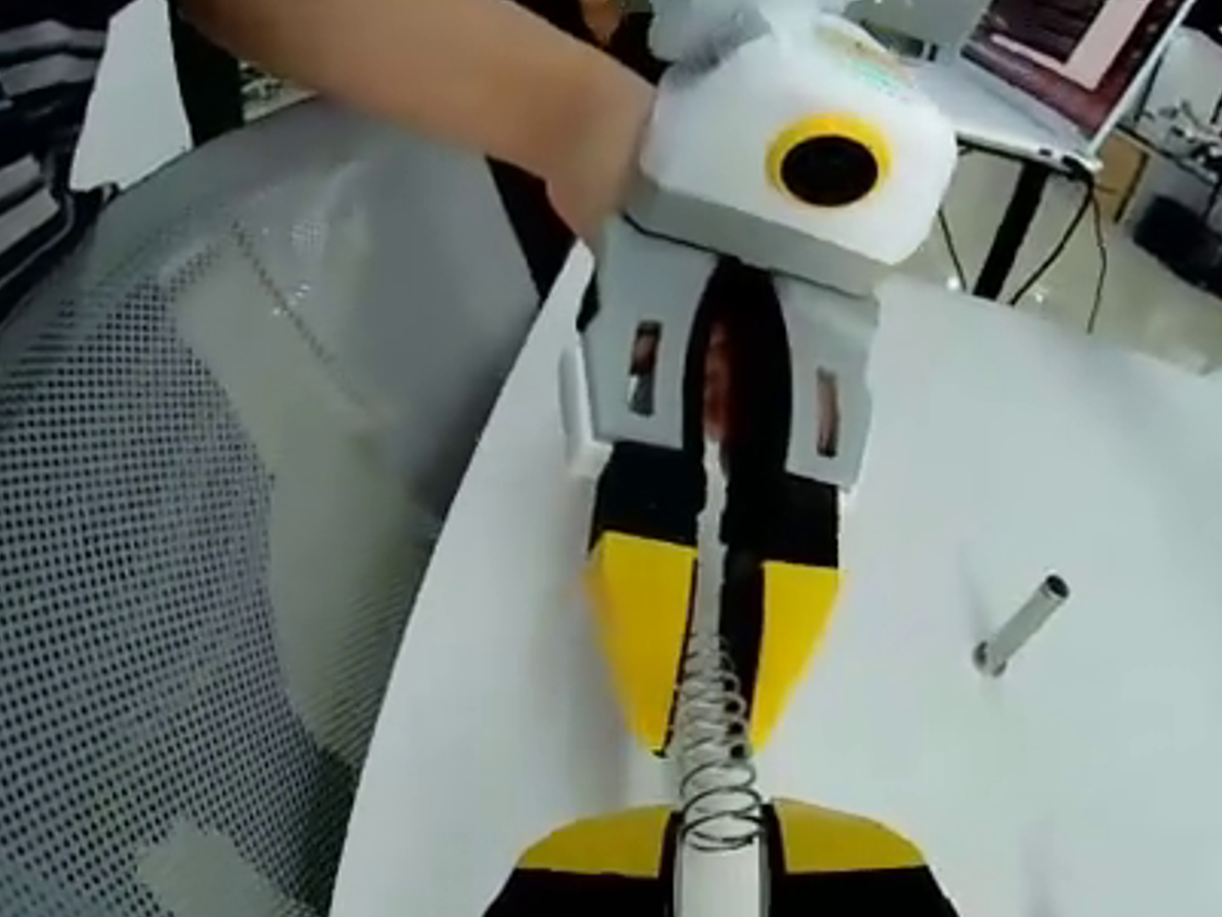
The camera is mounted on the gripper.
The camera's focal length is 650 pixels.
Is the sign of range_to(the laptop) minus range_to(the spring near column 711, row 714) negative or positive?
positive
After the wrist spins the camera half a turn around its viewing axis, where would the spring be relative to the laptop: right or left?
right
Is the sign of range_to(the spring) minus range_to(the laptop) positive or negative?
negative
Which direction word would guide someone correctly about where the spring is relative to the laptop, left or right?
left
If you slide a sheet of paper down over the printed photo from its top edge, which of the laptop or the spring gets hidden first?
the laptop
